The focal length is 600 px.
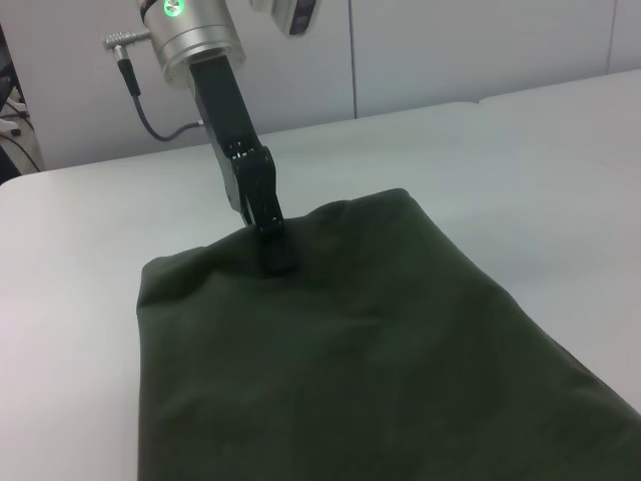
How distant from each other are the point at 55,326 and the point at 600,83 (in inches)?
29.46

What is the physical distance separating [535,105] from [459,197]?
0.30 metres

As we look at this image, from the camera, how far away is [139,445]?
317 mm

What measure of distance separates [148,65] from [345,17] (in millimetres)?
247

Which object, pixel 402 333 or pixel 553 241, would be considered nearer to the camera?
pixel 402 333

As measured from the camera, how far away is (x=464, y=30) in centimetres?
80.7

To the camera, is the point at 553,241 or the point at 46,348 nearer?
the point at 46,348

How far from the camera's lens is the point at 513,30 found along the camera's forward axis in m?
0.82

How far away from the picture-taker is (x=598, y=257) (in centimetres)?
44.5

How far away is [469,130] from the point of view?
2.350 feet

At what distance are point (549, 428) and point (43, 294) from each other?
1.208 feet

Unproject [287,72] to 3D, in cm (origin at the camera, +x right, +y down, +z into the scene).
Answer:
(-4.9, -21.5, 77.3)

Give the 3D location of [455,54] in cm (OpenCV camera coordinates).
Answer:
(17.3, -25.1, 81.9)

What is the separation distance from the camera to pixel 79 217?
1.921ft

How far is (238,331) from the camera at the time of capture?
38.6cm

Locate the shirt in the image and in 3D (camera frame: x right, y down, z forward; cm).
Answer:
(351, 351), at (1.5, 6.5, 36.3)

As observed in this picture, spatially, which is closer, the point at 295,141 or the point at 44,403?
the point at 44,403

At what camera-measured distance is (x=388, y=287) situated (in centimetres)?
41.5
